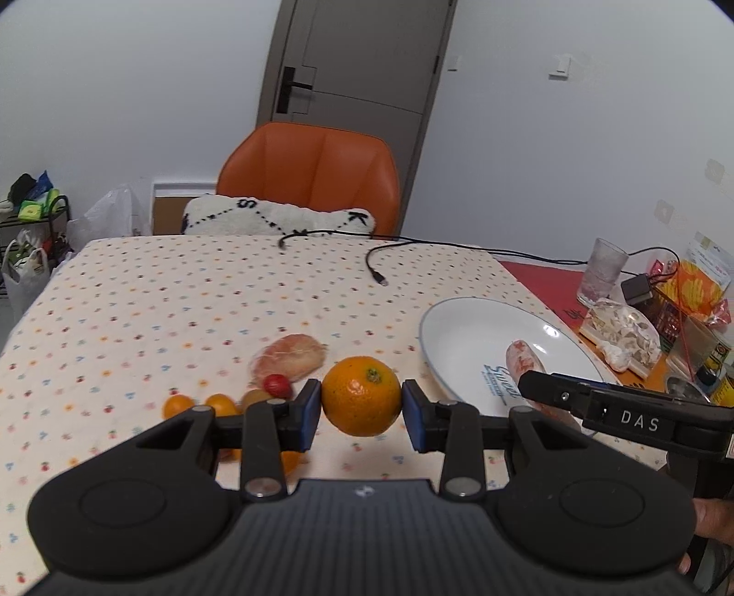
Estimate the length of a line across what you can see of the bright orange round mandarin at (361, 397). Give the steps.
Physical size ≈ 3.6 cm
Edges: (361, 356), (361, 437)
Apparent size = 437 − 356 = 81 px
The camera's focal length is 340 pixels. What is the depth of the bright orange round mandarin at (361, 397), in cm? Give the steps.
Depth = focal length × physical size ÷ apparent size = 340 × 3.6 ÷ 81 = 15.1 cm
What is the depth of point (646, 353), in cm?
36.9
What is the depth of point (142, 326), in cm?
28.0
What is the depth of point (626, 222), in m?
0.73
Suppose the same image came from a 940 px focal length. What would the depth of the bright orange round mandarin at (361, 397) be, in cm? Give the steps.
Depth = focal length × physical size ÷ apparent size = 940 × 3.6 ÷ 81 = 41.8 cm
